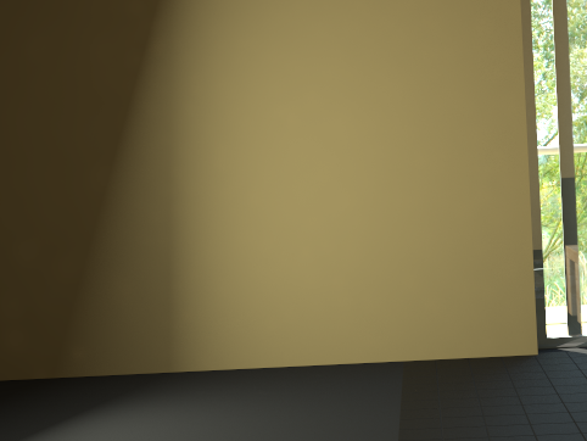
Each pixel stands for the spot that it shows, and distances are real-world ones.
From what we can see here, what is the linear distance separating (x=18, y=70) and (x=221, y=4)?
1.04m

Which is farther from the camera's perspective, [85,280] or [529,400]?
[85,280]

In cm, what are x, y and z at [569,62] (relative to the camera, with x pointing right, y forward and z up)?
(132, 516, 75)

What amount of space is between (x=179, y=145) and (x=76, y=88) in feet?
1.89

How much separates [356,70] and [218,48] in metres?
0.66

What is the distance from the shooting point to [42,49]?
5.27 meters

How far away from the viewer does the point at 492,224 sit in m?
5.07

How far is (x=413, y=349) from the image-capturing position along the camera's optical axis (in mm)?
5142

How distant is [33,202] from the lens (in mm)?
5319

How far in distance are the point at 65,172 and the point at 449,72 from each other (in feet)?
6.27

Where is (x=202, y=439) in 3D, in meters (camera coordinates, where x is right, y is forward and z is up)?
(-0.33, 3.89, -0.79)

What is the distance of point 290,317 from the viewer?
5.21 m

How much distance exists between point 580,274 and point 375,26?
5.09ft

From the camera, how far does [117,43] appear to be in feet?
17.2

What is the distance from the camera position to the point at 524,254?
506 cm

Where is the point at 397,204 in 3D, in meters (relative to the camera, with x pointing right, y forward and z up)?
(0.49, 5.12, 0.08)

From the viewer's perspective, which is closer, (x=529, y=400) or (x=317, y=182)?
(x=529, y=400)

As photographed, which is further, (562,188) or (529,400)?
(562,188)

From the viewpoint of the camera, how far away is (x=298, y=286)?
519 centimetres

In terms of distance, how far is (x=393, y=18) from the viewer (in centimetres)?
508

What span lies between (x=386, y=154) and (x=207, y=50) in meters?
0.98
